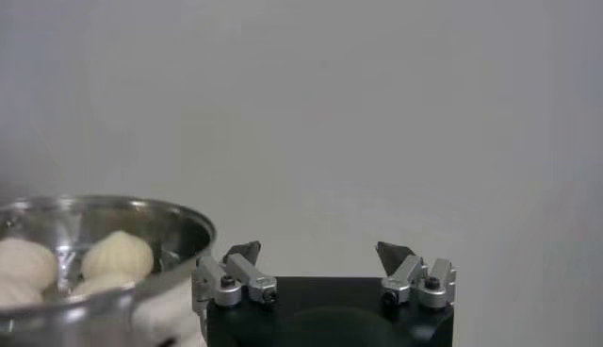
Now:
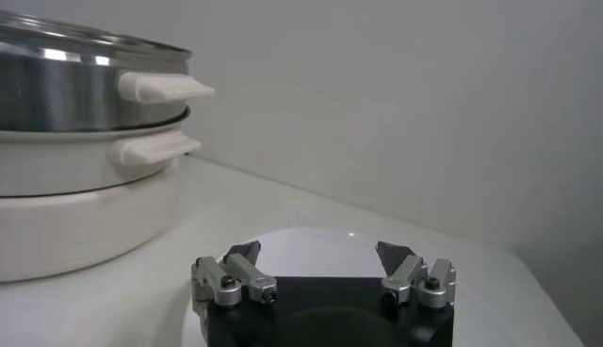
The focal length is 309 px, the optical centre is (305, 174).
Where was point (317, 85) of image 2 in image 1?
[349, 227]
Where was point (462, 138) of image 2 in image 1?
[525, 288]
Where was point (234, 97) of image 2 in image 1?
[263, 238]
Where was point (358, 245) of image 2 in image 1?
out of view
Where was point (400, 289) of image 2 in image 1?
on the gripper
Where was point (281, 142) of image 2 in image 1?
hidden
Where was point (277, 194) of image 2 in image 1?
out of view
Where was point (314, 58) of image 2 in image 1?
[343, 201]
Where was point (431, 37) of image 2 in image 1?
[470, 179]
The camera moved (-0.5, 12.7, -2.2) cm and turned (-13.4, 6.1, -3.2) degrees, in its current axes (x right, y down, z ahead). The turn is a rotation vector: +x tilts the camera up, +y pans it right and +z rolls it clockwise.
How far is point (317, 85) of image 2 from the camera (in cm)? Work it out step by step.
Same point in image 1: (349, 227)
Lens distortion: small
Without the rotation = (349, 227) rotated by (13.4, -6.1, 3.2) degrees = (314, 155)
Shift in y = 155 - 85 = 70 px
Pixels from centre = 155 - 174 = -19 px
Depth = (focal length * move down - pixels from centre * move ahead) / shift = (309 * 12.7 - (-19) * (-2.2)) / 70 = (3924.3 - 41.8) / 70 = 3882.5 / 70 = 55.5 cm
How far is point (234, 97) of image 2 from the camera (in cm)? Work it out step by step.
Same point in image 1: (263, 238)
Lens distortion: small
Without the rotation = (263, 238) rotated by (13.4, -6.1, 3.2) degrees = (228, 162)
Shift in y = 162 - 97 = 65 px
Pixels from centre = 162 - 174 = -12 px
Depth = (focal length * move down - pixels from centre * move ahead) / shift = (309 * 12.7 - (-12) * (-2.2)) / 65 = (3924.3 - 26.4) / 65 = 3897.9 / 65 = 60.0 cm
